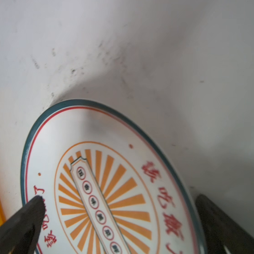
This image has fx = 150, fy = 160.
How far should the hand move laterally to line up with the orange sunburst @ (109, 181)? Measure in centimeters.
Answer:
The off-center distance of the orange sunburst @ (109, 181) from the gripper centerline is 0.8 centimetres to the left.
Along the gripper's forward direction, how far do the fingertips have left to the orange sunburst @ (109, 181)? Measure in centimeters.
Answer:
The along-axis distance from the fingertips to the orange sunburst @ (109, 181) works out to 2.2 centimetres.
